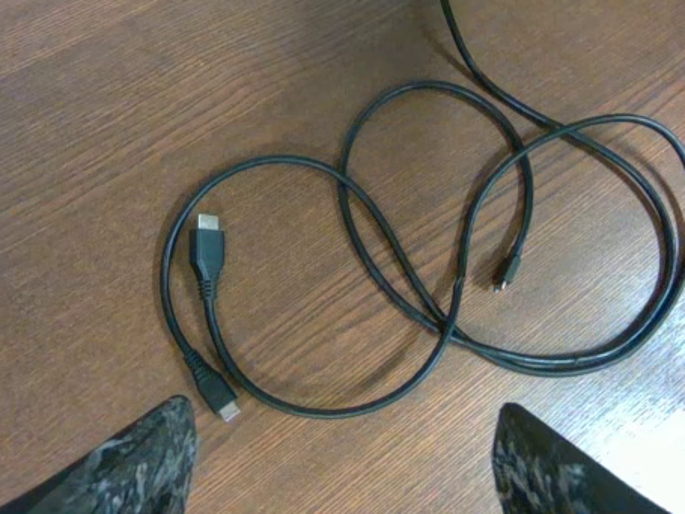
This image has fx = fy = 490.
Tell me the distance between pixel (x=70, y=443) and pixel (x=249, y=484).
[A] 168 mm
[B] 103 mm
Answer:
B
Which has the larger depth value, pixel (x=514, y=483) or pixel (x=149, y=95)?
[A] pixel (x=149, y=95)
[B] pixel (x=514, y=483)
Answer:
A
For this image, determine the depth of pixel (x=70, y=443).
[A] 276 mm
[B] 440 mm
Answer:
A
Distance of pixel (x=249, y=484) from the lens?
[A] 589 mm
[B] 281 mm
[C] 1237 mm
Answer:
B
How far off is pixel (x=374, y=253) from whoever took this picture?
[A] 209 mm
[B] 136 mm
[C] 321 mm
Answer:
C
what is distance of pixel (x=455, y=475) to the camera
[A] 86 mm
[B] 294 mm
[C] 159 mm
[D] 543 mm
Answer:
B
